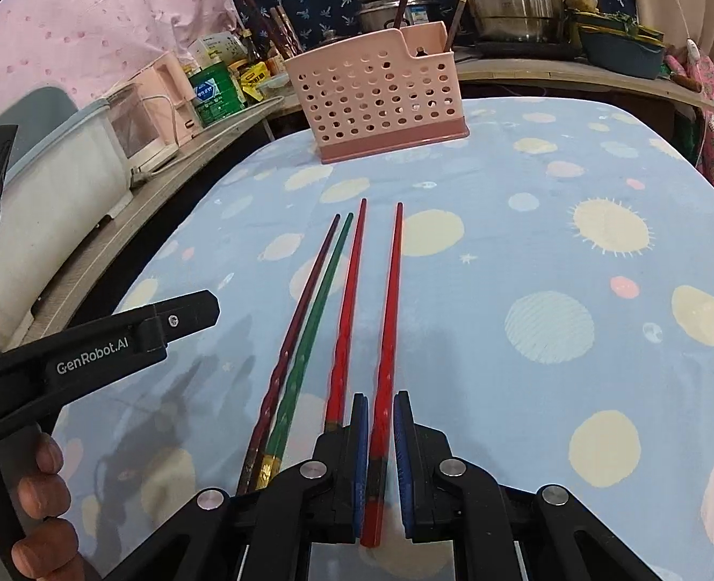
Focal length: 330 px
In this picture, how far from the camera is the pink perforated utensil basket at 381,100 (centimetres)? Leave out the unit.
33.5
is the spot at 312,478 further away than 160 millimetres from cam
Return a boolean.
False
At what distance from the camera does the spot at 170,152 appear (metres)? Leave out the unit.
0.555
